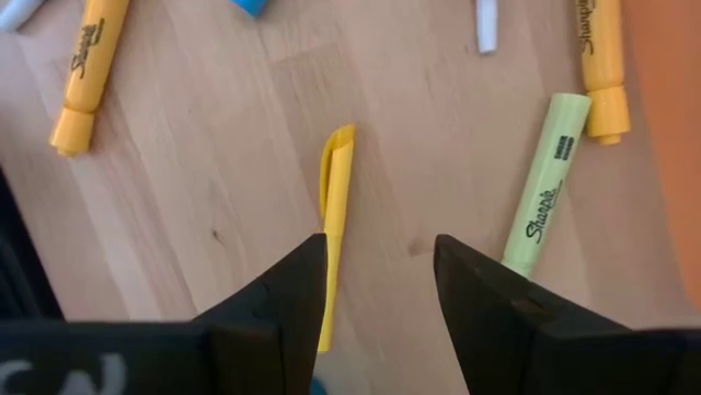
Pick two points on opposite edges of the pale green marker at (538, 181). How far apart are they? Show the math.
Actual size ~ 1.7 cm
Opposite edges: (527, 178), (560, 188)
Apparent size = sqrt((560 - 527)**2 + (188 - 178)**2) = 34 px
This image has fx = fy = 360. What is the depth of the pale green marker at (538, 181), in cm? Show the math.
Depth = focal length * actual size / apparent size = 360 * 1.7 / 34 = 18.0 cm
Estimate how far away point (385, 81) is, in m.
0.200
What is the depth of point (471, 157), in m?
0.202
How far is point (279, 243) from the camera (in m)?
0.218
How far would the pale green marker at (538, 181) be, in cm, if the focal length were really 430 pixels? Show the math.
Depth = focal length * actual size / apparent size = 430 * 1.7 / 34 = 21.5 cm
